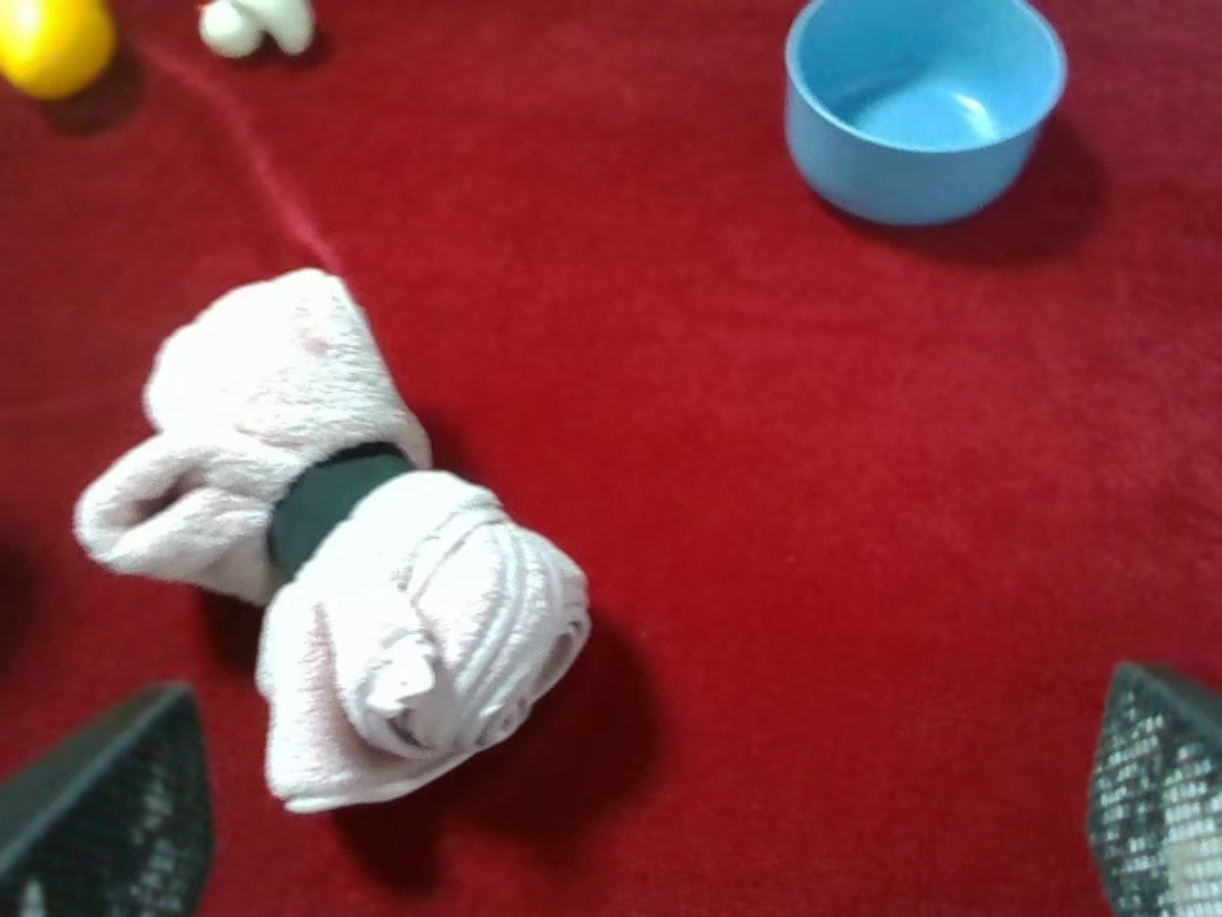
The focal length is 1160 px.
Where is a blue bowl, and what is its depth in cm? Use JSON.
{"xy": [919, 100], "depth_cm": 55.4}
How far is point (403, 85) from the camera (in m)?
0.575
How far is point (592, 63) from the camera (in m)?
0.579
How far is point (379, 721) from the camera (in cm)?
34.5
